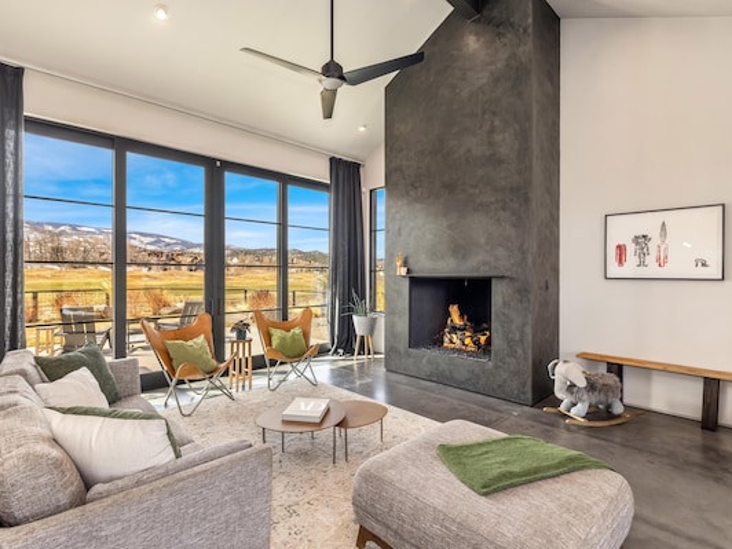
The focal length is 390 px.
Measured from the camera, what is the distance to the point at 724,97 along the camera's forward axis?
3518mm

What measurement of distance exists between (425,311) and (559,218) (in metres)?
1.89

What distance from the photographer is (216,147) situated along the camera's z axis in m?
4.90

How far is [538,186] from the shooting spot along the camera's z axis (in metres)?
4.03

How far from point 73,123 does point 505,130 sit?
438 centimetres

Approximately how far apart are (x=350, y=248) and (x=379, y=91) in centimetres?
233

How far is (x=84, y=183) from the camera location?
3962 mm

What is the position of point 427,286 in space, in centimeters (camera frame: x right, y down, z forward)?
(79, 17, 520)

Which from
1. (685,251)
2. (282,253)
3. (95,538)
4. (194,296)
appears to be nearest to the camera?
(95,538)

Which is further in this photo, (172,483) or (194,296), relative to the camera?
(194,296)

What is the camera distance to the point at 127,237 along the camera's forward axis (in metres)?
4.21

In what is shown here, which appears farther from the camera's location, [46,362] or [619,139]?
[619,139]

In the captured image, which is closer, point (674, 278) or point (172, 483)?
point (172, 483)

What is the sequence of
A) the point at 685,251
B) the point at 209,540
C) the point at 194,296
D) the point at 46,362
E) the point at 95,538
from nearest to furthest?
the point at 95,538 → the point at 209,540 → the point at 46,362 → the point at 685,251 → the point at 194,296

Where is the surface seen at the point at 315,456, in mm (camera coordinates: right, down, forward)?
(-375, 1331, 2822)

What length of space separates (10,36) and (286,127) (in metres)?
2.90

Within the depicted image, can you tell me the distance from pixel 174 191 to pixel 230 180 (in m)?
0.77

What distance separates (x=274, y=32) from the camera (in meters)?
3.91

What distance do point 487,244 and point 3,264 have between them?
462 cm

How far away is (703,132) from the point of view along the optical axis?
3.59 metres

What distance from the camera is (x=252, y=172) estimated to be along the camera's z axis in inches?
210

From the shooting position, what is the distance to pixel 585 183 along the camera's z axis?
14.0ft

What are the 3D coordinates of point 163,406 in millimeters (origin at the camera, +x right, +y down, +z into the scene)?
(-2036, 1322, 3759)
